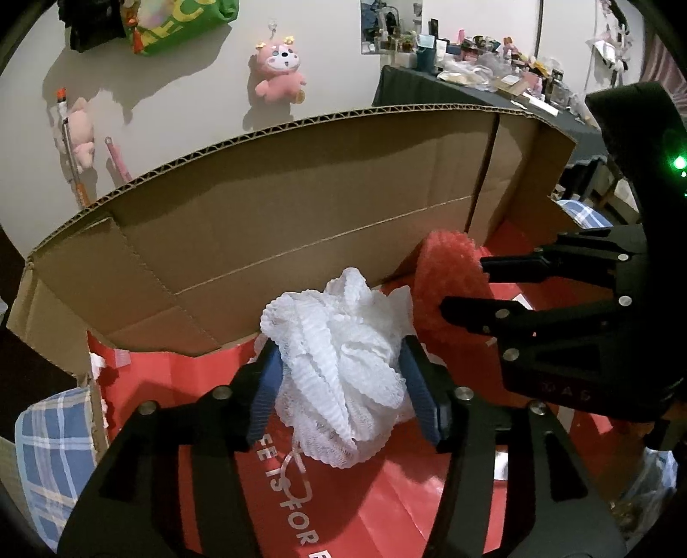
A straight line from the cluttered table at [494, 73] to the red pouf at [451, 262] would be 100.2 centimetres long.
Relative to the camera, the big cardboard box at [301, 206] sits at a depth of 12.1 centimetres.
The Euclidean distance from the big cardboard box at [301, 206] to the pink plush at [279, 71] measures 80.9 centimetres.
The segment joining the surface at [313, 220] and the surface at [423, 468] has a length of 15.9 centimetres.
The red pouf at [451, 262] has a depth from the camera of 16.2 centimetres.
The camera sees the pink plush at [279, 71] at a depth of 63.5 centimetres.
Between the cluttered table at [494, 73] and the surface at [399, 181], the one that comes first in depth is the surface at [399, 181].
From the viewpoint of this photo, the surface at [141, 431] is 5.1 centimetres away.
